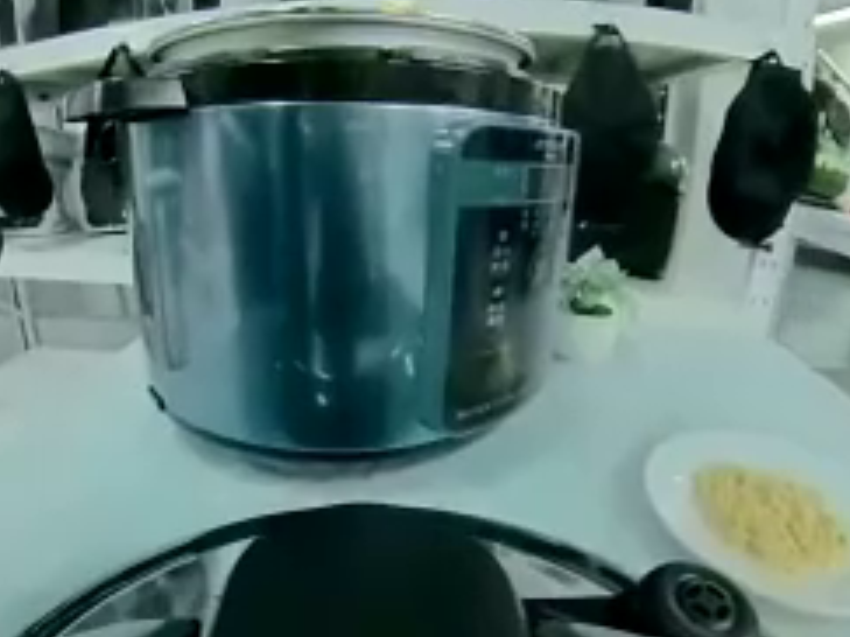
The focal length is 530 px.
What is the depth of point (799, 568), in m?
0.193
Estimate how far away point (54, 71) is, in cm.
78.4
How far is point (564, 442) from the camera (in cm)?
30.7
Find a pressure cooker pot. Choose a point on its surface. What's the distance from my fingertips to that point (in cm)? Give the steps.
Where the fingertips would meet: pixel (322, 615), depth ≈ 10.7 cm
Pressure cooker pot: pixel (348, 180), depth ≈ 19.3 cm
Ahead = object depth - fingertip depth = 19.3 - 10.7 = 8.6 cm
Right of the fingertips ≈ 0.4 cm
Down from the fingertips ≈ -12.3 cm
Straight-line distance = √(ahead² + right² + down²) = √(8.6² + 0.4² + (-12.3)²) = 15.0 cm
